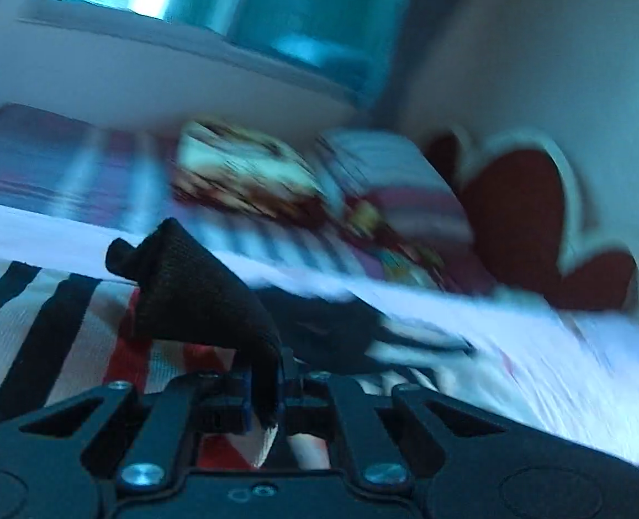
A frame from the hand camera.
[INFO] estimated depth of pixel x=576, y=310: 119 centimetres.
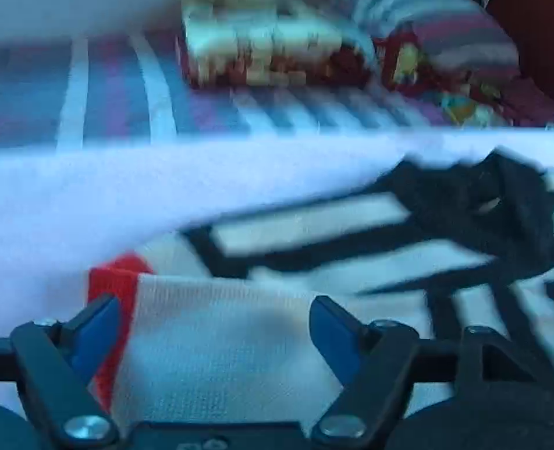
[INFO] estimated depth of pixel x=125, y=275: 15 centimetres.
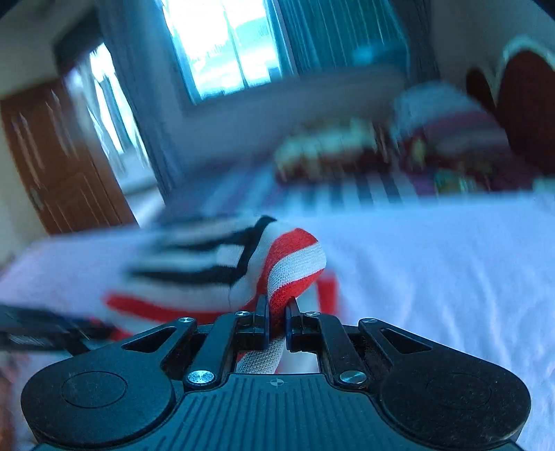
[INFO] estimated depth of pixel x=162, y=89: 147 centimetres.
